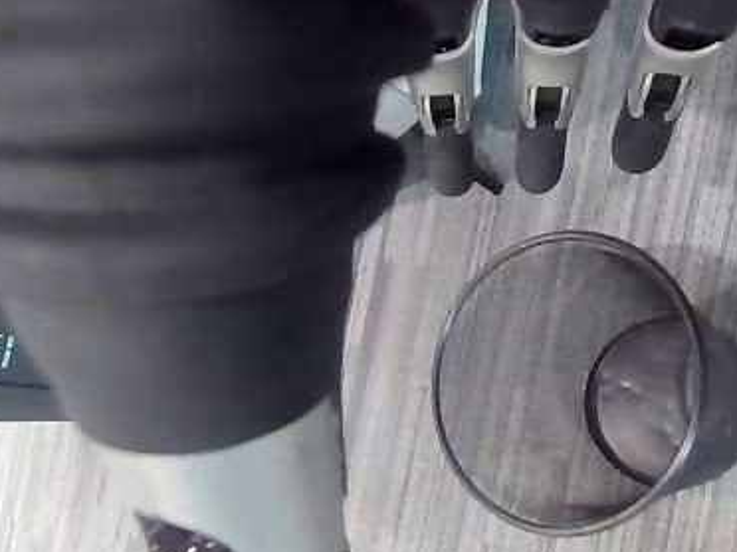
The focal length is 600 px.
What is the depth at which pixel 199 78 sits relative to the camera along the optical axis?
0.045 m

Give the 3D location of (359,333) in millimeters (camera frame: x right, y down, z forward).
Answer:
(-11, 81, 840)

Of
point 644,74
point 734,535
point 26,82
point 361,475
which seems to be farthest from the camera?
point 361,475

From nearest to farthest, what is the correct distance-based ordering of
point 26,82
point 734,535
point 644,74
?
1. point 26,82
2. point 644,74
3. point 734,535

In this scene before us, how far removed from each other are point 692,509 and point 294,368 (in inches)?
25.38

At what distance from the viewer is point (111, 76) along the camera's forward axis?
4.4 centimetres

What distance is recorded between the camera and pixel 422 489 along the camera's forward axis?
0.740 meters

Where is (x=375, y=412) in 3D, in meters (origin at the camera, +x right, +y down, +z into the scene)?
(0.010, 0.186, 0.803)

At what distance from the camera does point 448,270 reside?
2.513 feet

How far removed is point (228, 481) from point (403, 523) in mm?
758

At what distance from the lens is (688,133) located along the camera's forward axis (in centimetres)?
62.8

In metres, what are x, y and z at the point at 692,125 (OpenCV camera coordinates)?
(0.351, -0.164, 0.627)

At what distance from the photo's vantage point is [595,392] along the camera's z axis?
0.579 m

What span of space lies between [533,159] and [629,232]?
0.523m

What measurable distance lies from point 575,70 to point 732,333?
54.0cm

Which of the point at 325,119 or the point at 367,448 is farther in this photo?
the point at 367,448

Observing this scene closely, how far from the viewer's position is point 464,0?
6.5cm

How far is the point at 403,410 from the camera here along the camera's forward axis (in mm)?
778

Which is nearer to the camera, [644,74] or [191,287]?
[191,287]

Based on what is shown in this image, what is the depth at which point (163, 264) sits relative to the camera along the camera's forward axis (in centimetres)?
4.9

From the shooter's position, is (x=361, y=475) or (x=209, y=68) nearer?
(x=209, y=68)
